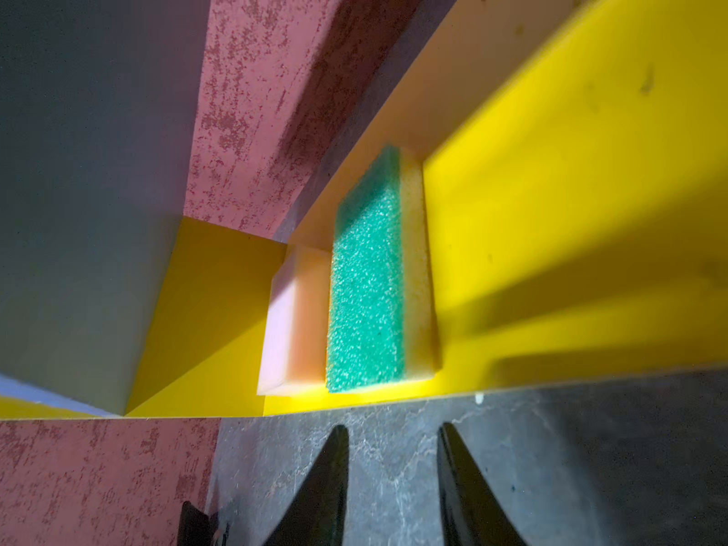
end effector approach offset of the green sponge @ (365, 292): 71 millimetres.
